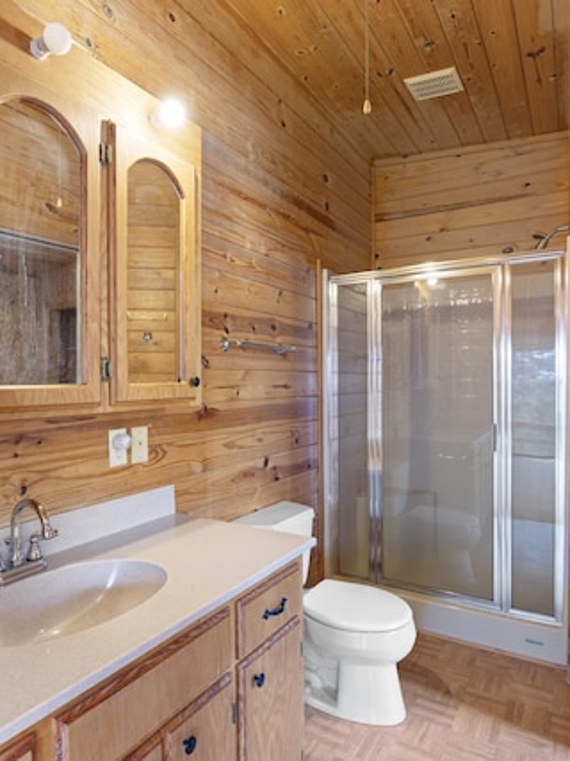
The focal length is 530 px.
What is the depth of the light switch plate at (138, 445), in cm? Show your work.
Endpoints: (140, 426), (140, 464)
Physical span ≈ 11.9 cm
Apparent span = 464 - 426 = 38 px
Depth = focal length · physical span / apparent span = 530 · 11.9 / 38 = 166.0 cm
